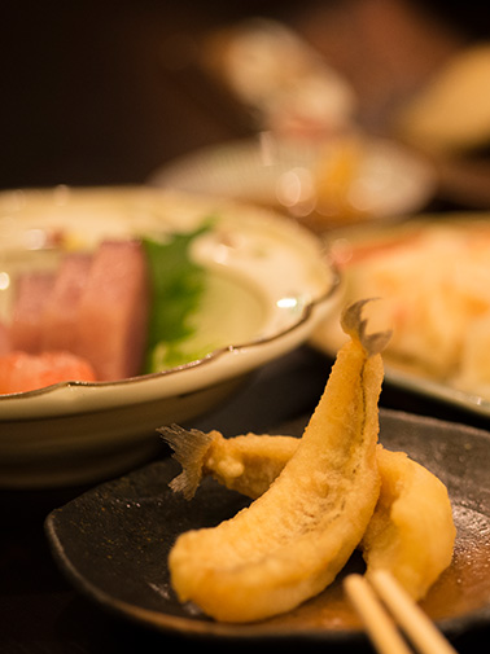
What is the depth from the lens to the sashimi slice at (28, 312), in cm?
74.4
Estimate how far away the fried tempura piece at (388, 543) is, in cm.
62.9
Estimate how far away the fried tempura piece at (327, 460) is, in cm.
61.6
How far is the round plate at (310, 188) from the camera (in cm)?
135.1
